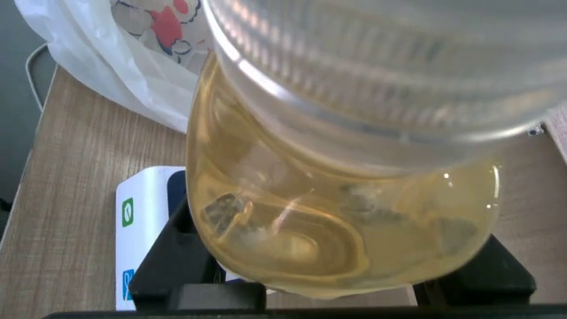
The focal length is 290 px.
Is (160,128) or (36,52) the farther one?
(36,52)

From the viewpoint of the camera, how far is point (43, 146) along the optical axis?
193mm

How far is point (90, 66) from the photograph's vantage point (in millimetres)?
212

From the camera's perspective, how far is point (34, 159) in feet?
0.61

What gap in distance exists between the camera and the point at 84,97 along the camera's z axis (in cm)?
22.1

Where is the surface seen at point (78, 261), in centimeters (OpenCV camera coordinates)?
(-13.2, 6.7, 18.4)

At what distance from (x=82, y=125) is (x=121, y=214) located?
0.08 m

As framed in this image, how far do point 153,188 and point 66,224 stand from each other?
0.06 m

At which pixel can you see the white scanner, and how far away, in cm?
[142, 239], 17.6 cm

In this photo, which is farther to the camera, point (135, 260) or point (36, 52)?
point (36, 52)

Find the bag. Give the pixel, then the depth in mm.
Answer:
[116,53], 196 mm

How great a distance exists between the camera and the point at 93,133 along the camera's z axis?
0.22 m

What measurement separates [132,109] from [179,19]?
13.5 centimetres

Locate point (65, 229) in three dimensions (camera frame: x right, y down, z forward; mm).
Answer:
(-141, 47, 185)

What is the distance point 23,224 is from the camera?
0.17 metres

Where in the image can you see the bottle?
[355, 177]

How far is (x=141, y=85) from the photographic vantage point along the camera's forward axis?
8.17 inches

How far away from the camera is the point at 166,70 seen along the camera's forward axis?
0.27 m

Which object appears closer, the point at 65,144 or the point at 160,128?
the point at 65,144

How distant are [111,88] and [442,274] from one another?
0.24 meters
